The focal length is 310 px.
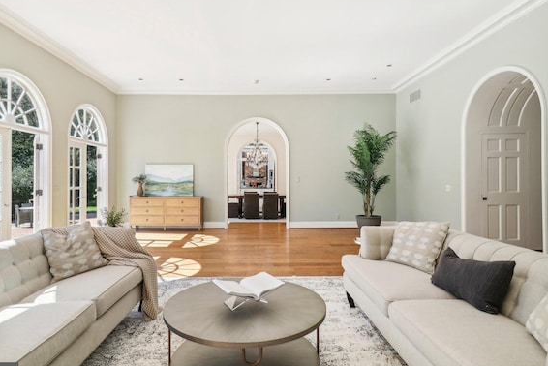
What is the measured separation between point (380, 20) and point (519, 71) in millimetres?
1702

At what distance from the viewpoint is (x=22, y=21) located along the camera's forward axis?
12.4ft

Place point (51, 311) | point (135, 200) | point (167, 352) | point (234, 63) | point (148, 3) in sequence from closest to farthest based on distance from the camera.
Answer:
point (51, 311), point (167, 352), point (148, 3), point (234, 63), point (135, 200)

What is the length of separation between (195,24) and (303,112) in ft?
12.0

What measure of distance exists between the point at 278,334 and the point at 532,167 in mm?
5139

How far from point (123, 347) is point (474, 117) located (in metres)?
5.24

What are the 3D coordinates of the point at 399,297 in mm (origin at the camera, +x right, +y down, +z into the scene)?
(843, 773, 2152)

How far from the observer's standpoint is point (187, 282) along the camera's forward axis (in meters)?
3.61

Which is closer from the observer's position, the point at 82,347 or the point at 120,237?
the point at 82,347

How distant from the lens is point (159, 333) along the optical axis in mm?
2445

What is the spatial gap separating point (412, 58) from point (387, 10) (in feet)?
6.28

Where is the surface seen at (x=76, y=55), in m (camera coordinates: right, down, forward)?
(-3.24, -2.09, 4.95)

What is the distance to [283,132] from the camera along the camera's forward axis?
7.13m

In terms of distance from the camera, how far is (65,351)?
1.69m

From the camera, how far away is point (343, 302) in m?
3.08

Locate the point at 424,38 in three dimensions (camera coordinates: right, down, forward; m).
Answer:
(2.17, -2.09, 4.56)

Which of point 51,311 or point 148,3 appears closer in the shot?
point 51,311

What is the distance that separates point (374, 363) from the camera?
2.11 m

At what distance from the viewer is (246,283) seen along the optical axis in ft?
6.83

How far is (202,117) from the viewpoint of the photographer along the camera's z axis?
7100 millimetres

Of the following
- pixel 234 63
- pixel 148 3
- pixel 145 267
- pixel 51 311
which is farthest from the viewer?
pixel 234 63

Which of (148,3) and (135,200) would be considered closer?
(148,3)

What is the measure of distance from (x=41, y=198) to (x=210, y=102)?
3.88 metres
